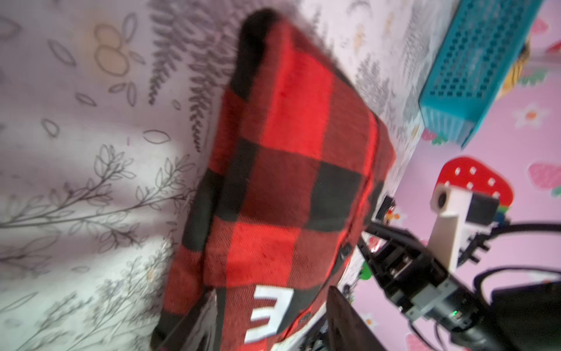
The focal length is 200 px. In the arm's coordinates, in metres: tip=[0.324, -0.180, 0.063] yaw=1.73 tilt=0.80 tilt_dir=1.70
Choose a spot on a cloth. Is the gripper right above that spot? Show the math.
Cloth: pixel (302, 157)
Going straight down, the gripper lands at: (251, 274)
Error right in the image ≈ 0.032 m
Error up in the image ≈ 0.055 m
Image right, in the arm's axes = (cos(yaw), sin(yaw)) = (cos(1.73), sin(1.73)) = (-0.159, 0.987)
Image up, in the arm's axes = (-sin(yaw), cos(yaw)) = (-0.987, -0.159)
Move = error right * image right + error up * image up = 0.032 * (-0.159, 0.987) + 0.055 * (-0.987, -0.159) = (-0.059, 0.023) m
Goal = tip + move = (0.324, -0.180) + (-0.059, 0.023) = (0.265, -0.157) m
Distance to move = sqrt((-0.059)^2 + 0.023^2) = 0.063 m
Lined up (within 0.02 m)? 0.063 >= 0.02, so no
